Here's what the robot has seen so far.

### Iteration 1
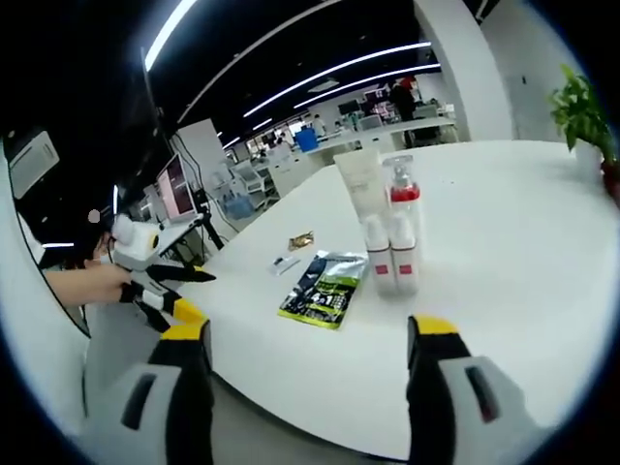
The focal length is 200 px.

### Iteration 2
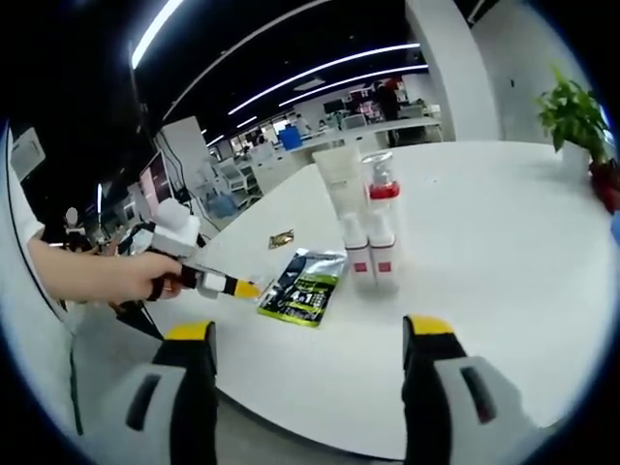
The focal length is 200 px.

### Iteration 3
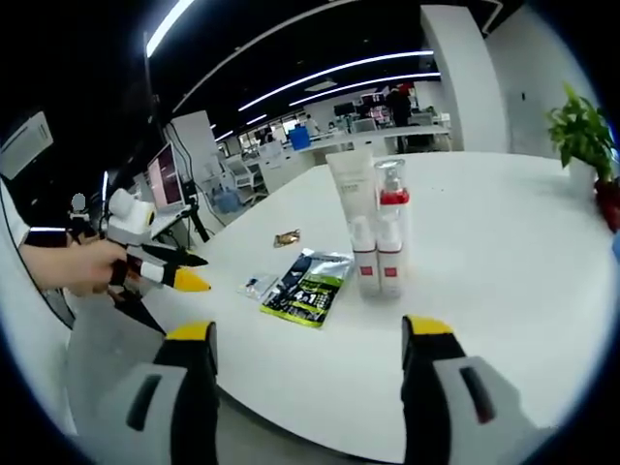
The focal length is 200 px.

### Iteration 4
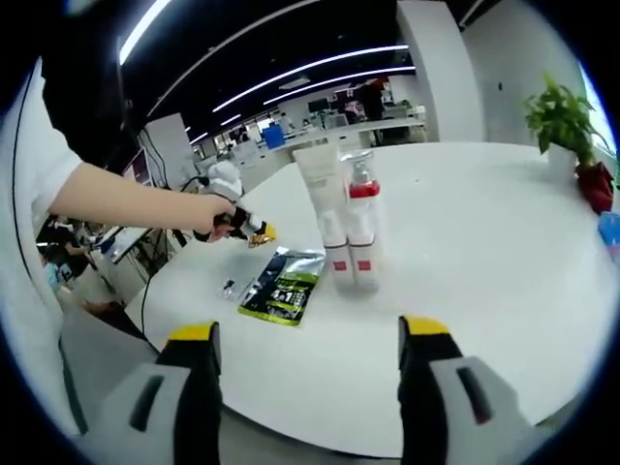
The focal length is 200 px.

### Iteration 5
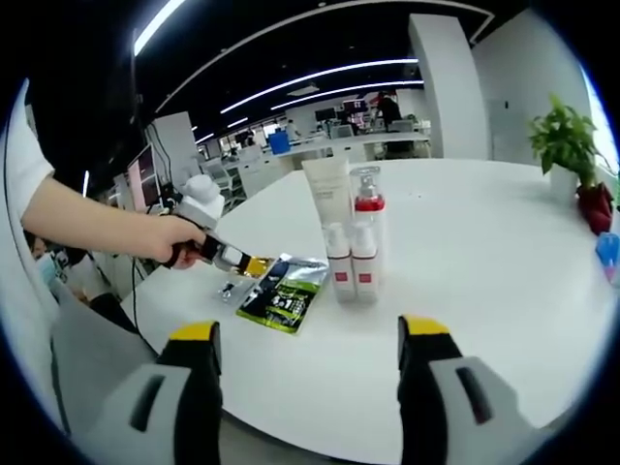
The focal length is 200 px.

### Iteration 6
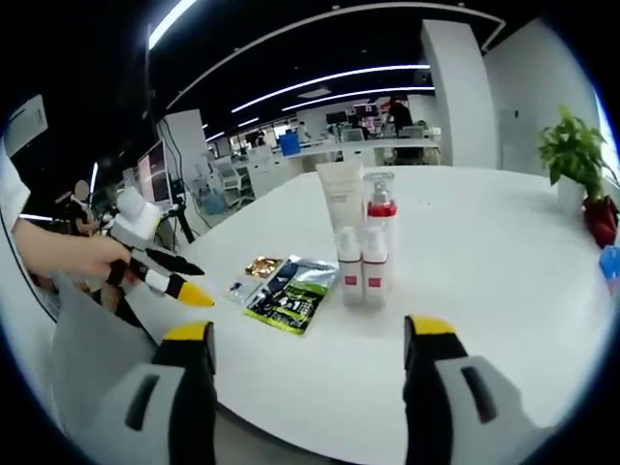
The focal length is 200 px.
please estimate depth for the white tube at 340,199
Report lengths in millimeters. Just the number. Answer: 258
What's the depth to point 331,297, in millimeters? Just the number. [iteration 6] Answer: 296
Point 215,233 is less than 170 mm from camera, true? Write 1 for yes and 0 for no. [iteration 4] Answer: 0
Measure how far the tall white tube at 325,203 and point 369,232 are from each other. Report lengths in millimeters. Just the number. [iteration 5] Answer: 74
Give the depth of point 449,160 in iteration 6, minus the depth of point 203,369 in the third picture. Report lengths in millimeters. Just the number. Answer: 2024
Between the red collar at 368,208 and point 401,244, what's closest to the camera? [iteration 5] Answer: red collar at 368,208
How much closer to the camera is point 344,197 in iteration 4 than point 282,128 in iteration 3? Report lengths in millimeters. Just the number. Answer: 4730
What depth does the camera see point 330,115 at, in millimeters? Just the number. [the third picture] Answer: 5028
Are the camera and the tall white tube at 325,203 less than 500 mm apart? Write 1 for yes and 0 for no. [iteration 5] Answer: 1
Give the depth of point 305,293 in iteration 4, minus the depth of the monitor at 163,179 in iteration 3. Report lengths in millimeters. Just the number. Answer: -336
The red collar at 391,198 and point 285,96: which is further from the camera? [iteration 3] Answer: point 285,96
